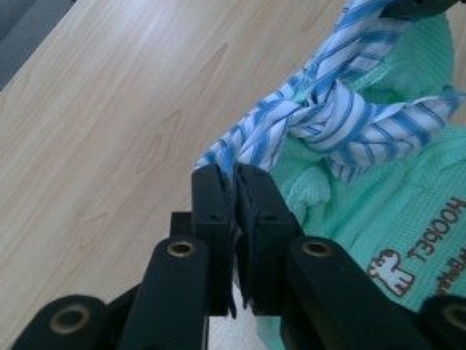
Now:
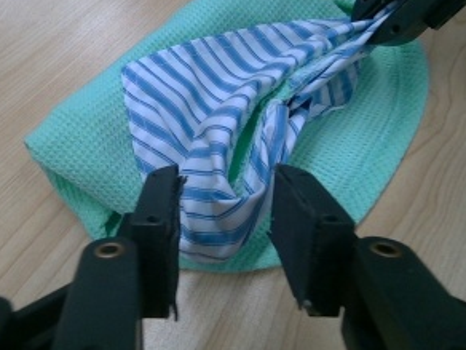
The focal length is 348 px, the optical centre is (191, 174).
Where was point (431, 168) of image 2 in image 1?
out of view
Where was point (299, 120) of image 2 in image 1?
moved
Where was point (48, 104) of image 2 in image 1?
hidden
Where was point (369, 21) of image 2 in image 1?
moved
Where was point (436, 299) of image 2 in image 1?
on the gripper
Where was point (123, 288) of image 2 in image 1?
on the gripper
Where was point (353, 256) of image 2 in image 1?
on the gripper
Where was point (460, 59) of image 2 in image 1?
out of view
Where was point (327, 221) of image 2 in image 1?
on the gripper
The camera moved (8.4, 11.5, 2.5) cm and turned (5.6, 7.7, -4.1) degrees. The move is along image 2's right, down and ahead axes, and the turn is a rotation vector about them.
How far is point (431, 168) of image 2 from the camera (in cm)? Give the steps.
Same point in image 1: out of view, so can't triangulate
Depth by eye: about 15.0 cm
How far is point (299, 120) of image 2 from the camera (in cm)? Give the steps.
Same point in image 1: it moved, so can't triangulate
Depth by eye: about 15.1 cm
